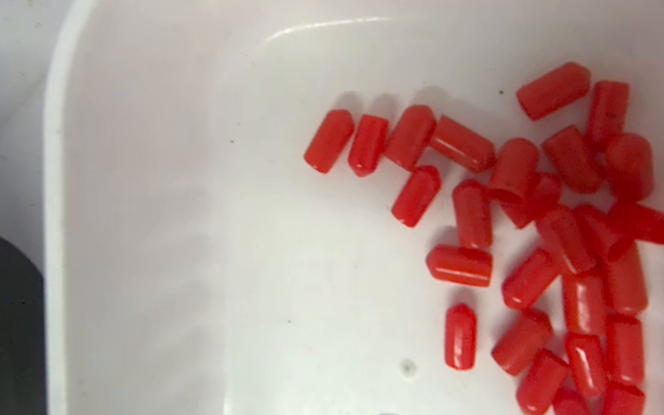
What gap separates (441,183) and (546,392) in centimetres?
6.5

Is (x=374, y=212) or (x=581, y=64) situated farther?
(x=374, y=212)

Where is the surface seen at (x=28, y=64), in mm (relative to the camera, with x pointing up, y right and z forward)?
(54, -121, 202)

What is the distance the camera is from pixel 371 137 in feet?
0.53

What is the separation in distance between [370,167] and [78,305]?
0.09 meters

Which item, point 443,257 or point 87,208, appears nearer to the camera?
point 87,208

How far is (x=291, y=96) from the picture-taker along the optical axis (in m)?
0.17

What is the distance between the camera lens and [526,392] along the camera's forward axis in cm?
16.3

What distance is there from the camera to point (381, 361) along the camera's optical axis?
179mm

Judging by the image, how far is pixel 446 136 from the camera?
15.7cm

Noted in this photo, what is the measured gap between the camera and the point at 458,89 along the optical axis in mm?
160

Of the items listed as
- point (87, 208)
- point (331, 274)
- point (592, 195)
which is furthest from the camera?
point (331, 274)

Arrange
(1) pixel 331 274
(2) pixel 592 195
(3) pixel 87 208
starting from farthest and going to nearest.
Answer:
(1) pixel 331 274 → (2) pixel 592 195 → (3) pixel 87 208

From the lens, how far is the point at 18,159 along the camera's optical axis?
8.21 inches

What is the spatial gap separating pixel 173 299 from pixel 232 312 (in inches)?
1.00

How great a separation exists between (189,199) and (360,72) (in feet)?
0.23

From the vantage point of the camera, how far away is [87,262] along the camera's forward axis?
5.26 inches

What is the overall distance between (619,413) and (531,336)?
0.03 meters

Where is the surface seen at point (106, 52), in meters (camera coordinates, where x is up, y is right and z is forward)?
(0.037, -0.057, 0.127)

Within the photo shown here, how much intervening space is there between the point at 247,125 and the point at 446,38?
2.82 inches

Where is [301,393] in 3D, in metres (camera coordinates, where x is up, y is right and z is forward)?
(-0.059, -0.011, 0.187)

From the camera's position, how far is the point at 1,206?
0.701ft

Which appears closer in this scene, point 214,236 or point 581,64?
point 581,64
